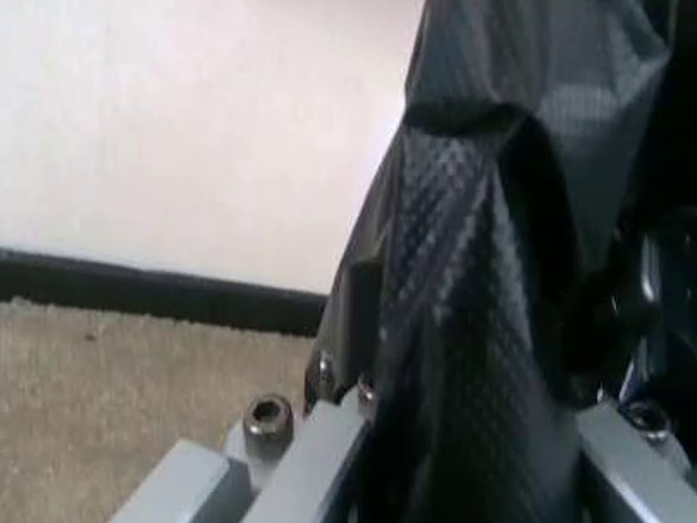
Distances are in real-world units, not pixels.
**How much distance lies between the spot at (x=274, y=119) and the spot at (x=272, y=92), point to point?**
22 millimetres.

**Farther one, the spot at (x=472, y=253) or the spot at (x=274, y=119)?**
The spot at (x=274, y=119).

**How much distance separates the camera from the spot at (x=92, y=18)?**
457 millimetres.

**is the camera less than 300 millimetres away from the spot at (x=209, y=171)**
No.

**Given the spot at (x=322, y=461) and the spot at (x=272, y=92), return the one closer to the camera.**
The spot at (x=322, y=461).

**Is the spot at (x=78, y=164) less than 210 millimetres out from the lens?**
No.

